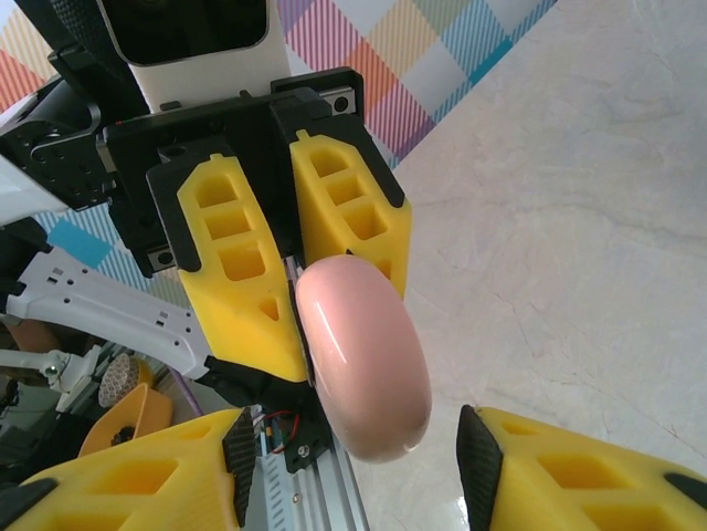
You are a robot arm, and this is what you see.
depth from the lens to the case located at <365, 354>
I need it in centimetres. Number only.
8.6
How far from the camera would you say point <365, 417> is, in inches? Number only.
3.4
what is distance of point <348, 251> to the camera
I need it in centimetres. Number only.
11.8
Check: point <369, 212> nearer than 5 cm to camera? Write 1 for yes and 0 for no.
0
